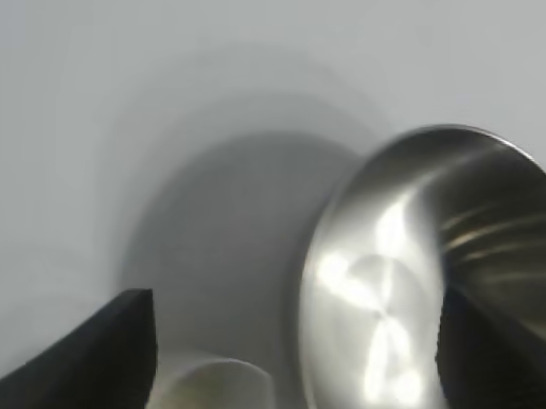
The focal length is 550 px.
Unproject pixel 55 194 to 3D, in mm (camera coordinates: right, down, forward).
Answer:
(-115, -5, 299)

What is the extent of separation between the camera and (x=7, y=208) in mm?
288

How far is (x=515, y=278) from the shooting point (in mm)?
343

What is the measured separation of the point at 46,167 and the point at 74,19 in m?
0.087

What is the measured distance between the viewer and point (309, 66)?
383 mm

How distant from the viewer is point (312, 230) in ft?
1.196

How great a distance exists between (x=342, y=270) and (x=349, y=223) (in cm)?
3.2

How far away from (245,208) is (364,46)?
0.526 feet

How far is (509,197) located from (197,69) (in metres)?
0.208

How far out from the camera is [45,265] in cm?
29.2

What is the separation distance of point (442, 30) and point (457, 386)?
1.289ft

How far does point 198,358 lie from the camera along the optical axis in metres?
0.317

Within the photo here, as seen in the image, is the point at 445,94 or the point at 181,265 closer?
the point at 181,265

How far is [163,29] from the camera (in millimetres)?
338

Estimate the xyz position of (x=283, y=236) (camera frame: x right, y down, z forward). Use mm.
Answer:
(7, 21, 355)

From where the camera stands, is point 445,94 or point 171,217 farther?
point 445,94

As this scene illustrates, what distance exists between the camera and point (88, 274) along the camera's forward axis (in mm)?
300

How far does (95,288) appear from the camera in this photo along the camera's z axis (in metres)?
0.301

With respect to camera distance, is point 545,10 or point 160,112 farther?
point 545,10

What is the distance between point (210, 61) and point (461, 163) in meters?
0.169

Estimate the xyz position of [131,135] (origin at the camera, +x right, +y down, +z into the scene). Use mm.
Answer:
(-81, -40, 321)
